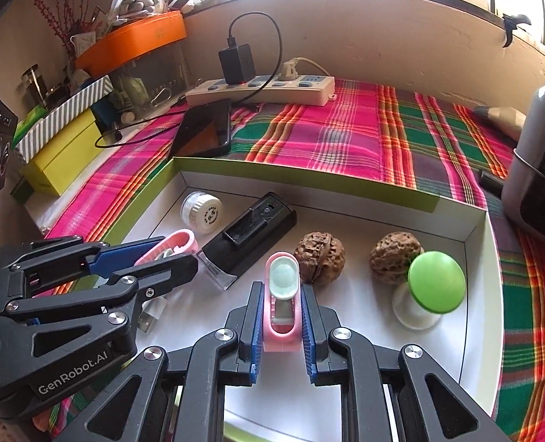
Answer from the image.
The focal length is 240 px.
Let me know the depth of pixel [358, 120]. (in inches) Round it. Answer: 10 inches
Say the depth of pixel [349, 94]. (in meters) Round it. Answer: 0.31 meters
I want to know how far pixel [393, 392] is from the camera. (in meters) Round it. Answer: 0.06 meters
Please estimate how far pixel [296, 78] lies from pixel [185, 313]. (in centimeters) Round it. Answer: 35 centimeters
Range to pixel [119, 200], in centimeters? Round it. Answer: 22 centimeters
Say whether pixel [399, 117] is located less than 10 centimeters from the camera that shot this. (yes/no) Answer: No
